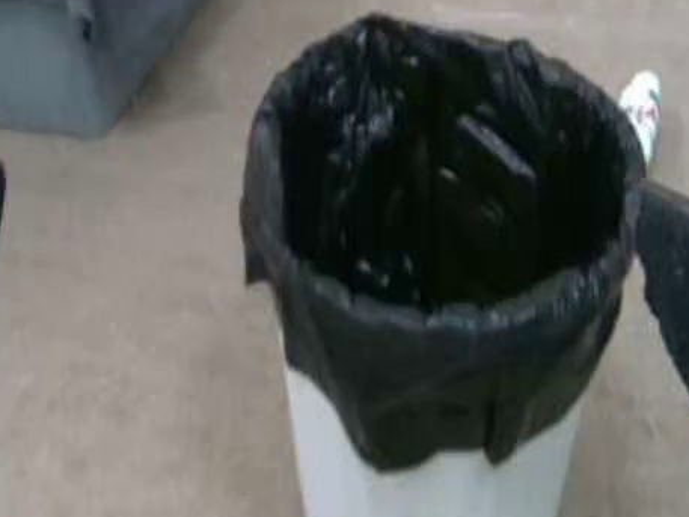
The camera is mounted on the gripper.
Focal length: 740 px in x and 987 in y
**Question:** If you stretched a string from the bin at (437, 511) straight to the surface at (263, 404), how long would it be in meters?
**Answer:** 0.252

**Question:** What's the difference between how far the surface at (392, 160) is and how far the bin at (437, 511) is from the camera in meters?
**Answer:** 0.116

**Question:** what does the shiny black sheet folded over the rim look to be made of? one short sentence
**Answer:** It looks like thin plastic.

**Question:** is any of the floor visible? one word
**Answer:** Yes

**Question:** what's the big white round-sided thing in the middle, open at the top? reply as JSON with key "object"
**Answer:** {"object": "trash can"}

